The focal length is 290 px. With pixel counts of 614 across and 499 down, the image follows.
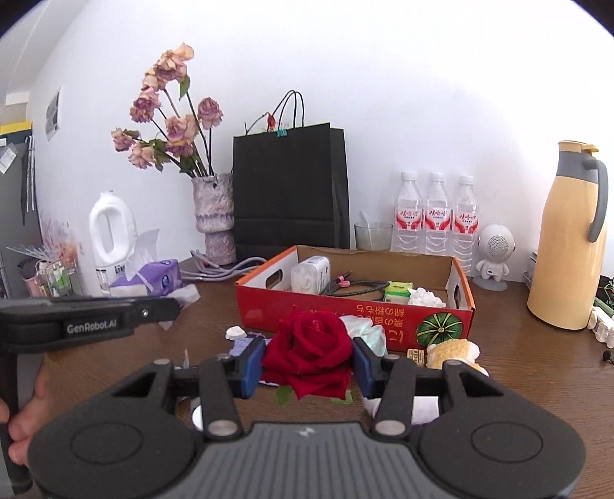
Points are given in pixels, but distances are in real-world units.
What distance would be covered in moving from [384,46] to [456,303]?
58.6 cm

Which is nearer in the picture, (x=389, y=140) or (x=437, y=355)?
(x=437, y=355)

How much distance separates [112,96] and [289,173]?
107.3 centimetres

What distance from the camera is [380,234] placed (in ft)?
1.934

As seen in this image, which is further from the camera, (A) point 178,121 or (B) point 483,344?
(A) point 178,121

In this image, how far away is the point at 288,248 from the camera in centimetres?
63.7

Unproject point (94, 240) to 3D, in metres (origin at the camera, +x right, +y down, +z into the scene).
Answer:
(-0.455, -0.076, 0.479)

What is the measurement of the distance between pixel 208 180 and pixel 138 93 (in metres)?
0.651

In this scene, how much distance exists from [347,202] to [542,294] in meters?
0.469

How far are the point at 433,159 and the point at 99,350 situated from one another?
74.6 cm

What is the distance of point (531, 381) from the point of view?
255 mm

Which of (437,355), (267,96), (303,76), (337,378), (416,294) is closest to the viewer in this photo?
(337,378)

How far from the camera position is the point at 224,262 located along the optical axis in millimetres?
746

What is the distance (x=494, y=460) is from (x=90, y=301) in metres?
0.187

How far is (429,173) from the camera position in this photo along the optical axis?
53.2cm

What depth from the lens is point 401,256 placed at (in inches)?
20.98

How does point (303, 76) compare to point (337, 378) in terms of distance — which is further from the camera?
point (303, 76)

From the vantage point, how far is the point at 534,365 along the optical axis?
0.916 feet

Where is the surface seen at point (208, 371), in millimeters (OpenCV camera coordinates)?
(-32, 31, 84)

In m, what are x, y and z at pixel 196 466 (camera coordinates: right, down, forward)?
(-0.021, 0.036, 0.043)

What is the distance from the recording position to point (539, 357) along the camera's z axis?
0.292 meters

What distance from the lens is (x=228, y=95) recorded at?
67.8 centimetres

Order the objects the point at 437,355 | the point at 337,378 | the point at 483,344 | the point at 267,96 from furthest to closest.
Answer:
1. the point at 267,96
2. the point at 483,344
3. the point at 437,355
4. the point at 337,378
